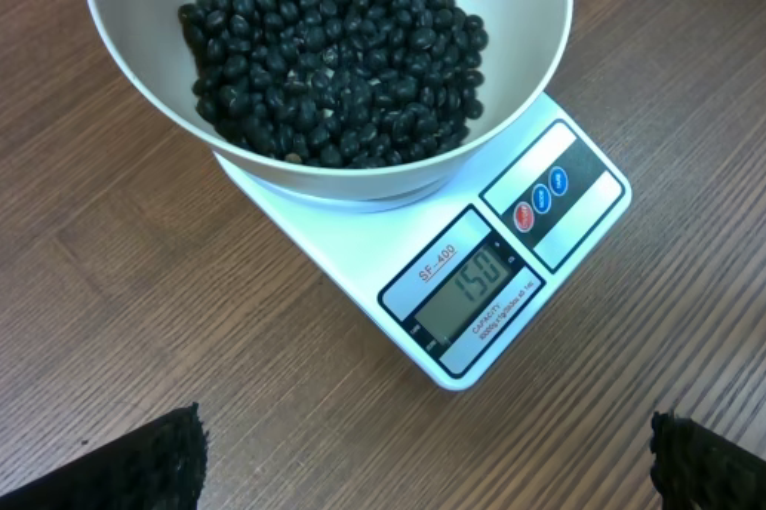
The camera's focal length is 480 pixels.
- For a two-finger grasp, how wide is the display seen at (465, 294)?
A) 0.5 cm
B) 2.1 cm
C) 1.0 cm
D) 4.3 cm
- B)
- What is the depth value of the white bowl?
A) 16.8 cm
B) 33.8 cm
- A)
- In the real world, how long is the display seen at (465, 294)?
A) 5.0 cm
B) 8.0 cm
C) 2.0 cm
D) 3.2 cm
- A)
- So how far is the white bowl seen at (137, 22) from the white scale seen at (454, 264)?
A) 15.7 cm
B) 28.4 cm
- A)
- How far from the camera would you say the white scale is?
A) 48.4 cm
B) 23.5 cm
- B)
